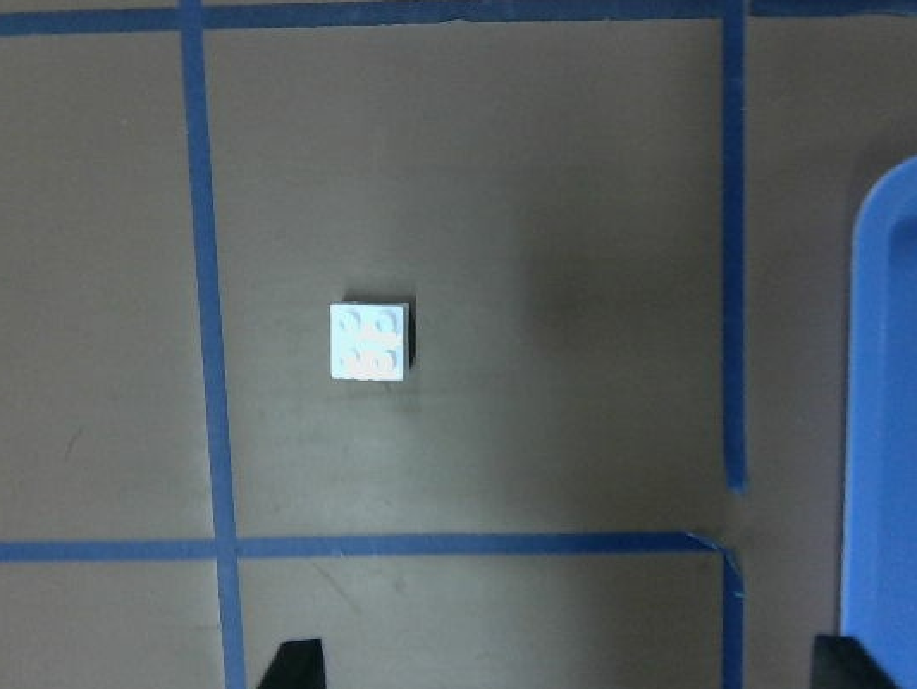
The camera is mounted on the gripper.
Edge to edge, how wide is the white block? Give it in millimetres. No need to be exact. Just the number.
33
